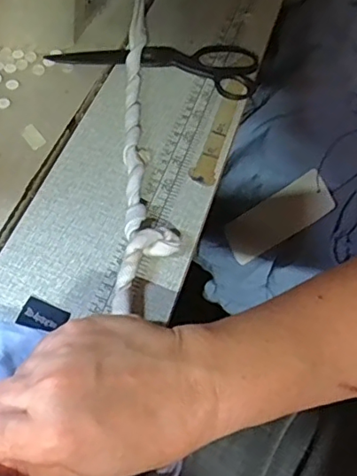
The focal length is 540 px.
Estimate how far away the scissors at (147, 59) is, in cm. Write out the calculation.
Edge pixels: (48, 55), (250, 97)
Physical span parallel to the image plane ≈ 17.5 cm
Span in pixels = √((250 - 48)² + (97 - 55)²) = 206 px
Depth = focal length × physical span / span in pixels = 540 × 17.5 / 206 = 45.9 cm
